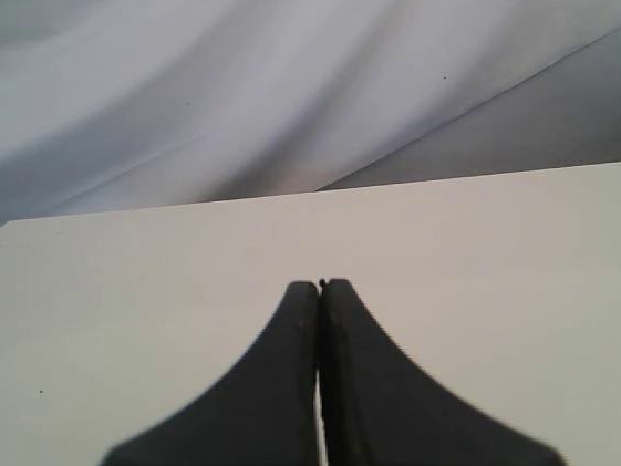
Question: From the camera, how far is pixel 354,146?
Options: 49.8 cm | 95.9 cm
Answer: 95.9 cm

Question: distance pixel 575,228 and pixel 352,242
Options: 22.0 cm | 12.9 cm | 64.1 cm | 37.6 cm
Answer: 22.0 cm

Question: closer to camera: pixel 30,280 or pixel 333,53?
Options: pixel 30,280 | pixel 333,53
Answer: pixel 30,280

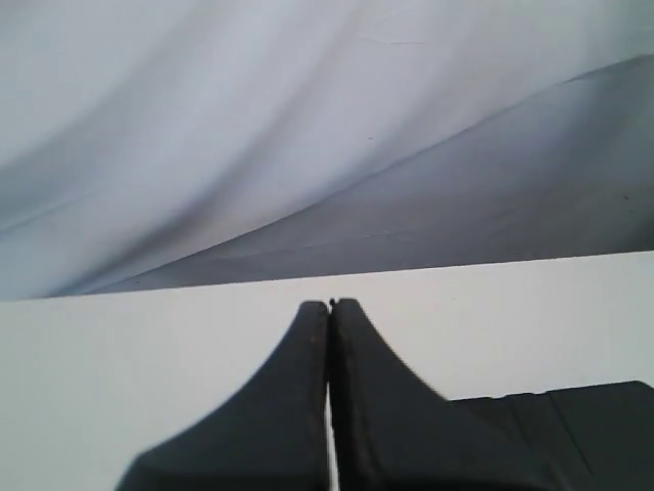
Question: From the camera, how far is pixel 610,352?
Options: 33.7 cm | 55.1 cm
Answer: 55.1 cm

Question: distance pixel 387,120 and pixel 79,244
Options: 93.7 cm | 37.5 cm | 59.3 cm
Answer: 59.3 cm

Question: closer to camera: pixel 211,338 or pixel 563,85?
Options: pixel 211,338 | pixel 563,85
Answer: pixel 211,338

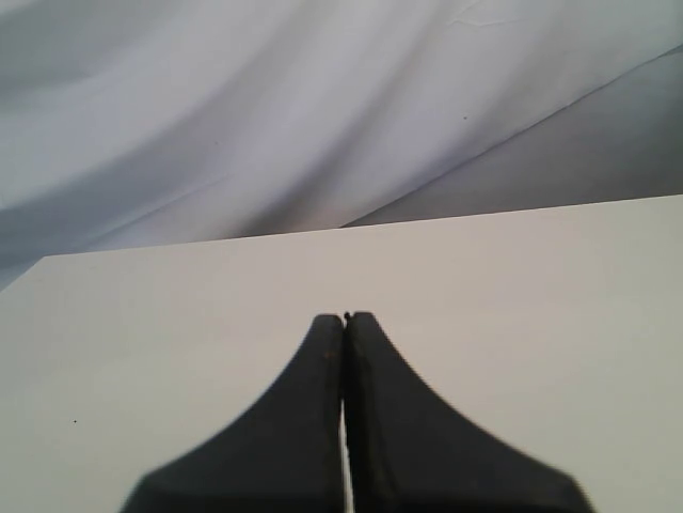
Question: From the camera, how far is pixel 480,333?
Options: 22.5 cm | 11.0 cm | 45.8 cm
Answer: 45.8 cm

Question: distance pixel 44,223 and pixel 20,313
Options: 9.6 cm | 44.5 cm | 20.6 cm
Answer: 44.5 cm

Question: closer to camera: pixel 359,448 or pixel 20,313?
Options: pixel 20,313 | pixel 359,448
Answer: pixel 359,448

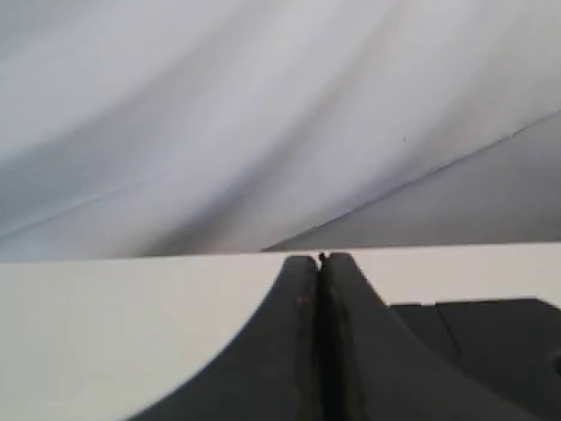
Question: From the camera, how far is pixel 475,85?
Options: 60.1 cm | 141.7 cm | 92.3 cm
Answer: 92.3 cm

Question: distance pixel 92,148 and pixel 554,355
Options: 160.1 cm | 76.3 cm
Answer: 76.3 cm

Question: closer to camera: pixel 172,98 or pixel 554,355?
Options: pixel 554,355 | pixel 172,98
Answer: pixel 554,355

